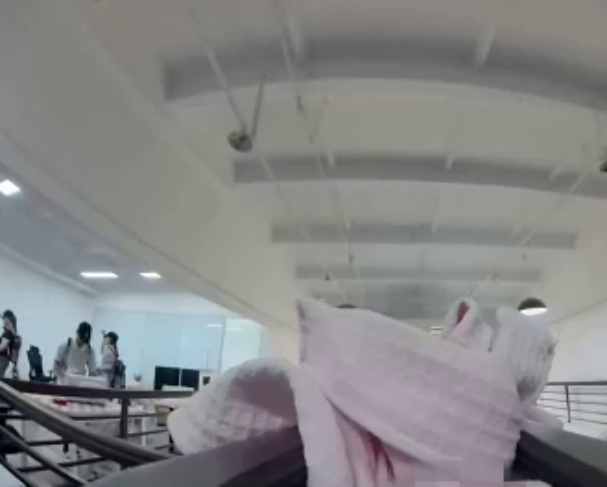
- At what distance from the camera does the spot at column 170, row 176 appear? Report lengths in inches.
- 120.5 in
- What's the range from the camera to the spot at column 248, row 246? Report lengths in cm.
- 452.2 cm
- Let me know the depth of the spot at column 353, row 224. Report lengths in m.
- 4.693 m
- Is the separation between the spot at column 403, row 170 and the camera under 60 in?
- No
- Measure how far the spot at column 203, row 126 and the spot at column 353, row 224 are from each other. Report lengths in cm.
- 264.9 cm
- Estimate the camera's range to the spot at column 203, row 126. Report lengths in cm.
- 309.4 cm
